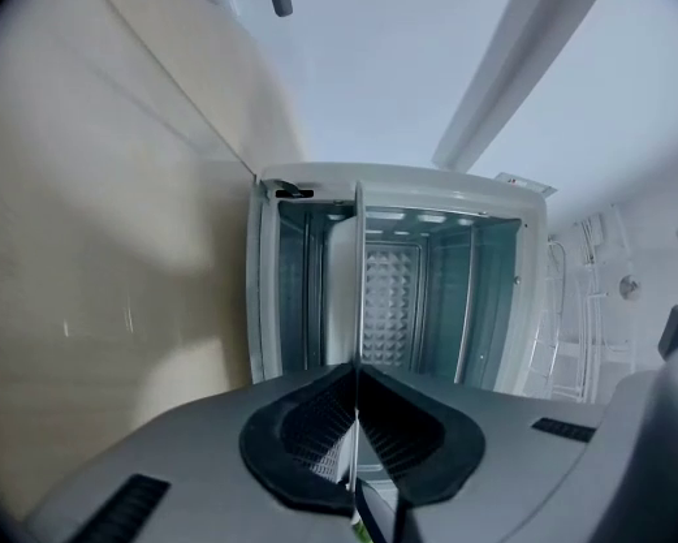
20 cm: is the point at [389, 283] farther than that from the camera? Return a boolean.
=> True
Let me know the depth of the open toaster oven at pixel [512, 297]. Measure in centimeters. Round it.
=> 14 cm.
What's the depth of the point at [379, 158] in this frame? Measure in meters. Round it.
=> 1.12 m.
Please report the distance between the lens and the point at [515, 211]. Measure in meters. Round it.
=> 0.13 m.
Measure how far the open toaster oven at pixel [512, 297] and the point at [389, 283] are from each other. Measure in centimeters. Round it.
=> 25 cm.
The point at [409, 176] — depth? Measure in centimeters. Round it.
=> 13 cm.
